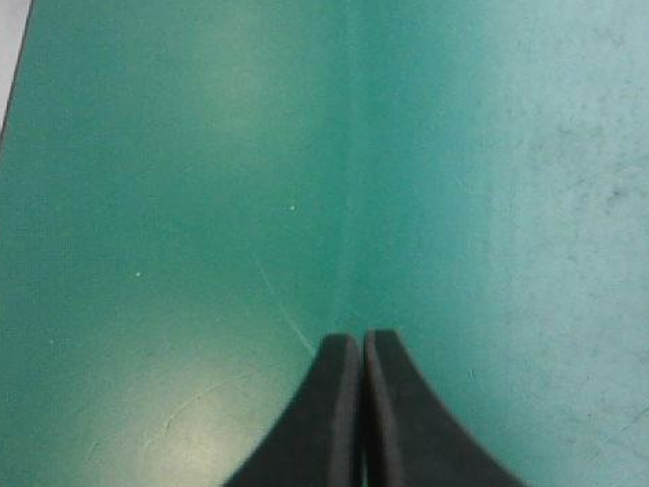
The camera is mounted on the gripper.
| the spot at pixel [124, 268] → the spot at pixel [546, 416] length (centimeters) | 20.6 |
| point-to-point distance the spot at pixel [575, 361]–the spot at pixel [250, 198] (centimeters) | 16.7 |
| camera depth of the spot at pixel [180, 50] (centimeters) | 36.1 |
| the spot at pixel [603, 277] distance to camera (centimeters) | 29.6 |
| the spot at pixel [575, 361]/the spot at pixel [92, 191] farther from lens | spot at pixel [92, 191] |
